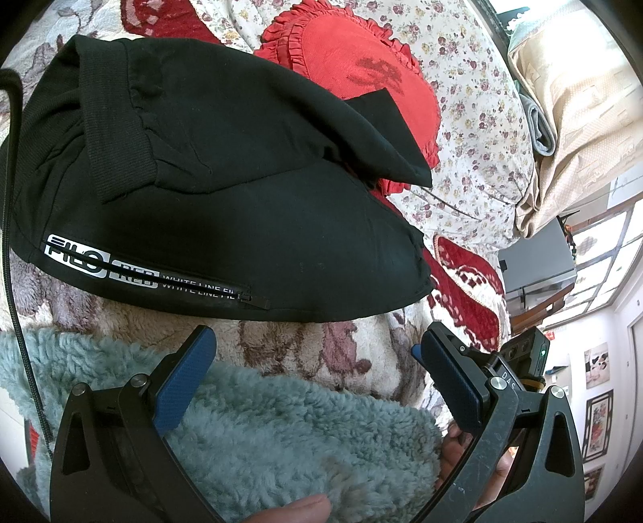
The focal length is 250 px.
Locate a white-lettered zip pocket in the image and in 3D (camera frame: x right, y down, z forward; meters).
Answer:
(161, 280), at (-0.092, 0.010, 0.125)

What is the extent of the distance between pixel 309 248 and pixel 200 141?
12.9 cm

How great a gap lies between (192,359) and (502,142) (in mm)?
923

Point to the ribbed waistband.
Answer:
[113, 133]

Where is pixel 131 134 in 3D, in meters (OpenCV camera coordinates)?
(-0.107, -0.074, 0.098)

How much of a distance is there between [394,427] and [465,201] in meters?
0.769

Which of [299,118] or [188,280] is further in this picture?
[299,118]

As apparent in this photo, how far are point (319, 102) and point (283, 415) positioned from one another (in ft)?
0.855

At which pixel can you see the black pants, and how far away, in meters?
(225, 201), 0.166 meters

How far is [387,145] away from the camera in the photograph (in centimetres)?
26.7

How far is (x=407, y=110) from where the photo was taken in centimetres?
37.8

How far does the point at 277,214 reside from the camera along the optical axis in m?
0.203

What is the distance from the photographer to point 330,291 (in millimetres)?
227

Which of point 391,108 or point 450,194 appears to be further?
point 450,194

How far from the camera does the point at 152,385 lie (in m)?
0.062

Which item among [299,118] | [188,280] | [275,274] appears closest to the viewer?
[188,280]

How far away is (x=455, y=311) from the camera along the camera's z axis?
0.525 metres

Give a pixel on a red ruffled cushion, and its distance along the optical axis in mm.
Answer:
(354, 64), 302 mm

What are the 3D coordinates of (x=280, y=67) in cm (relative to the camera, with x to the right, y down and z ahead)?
(-3.4, -17.7, 17.2)

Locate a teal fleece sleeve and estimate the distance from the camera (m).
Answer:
[281,435], 0.113 m

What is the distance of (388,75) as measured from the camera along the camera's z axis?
0.336 m

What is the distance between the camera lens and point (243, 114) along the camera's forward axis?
172 mm

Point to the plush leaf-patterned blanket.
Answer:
(322, 342)
